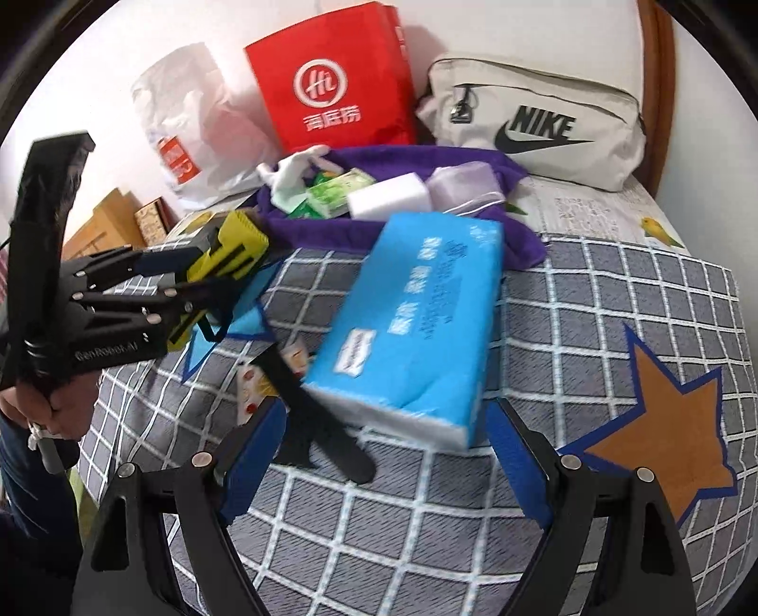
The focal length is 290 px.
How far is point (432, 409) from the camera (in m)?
0.127
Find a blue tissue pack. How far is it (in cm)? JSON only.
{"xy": [401, 360], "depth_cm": 14.1}
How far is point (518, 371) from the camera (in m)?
0.181
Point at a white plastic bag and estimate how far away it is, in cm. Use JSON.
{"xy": [209, 148], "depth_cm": 35.5}
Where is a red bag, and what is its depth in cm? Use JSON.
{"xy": [332, 76], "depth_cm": 31.0}
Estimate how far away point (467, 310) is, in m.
0.151
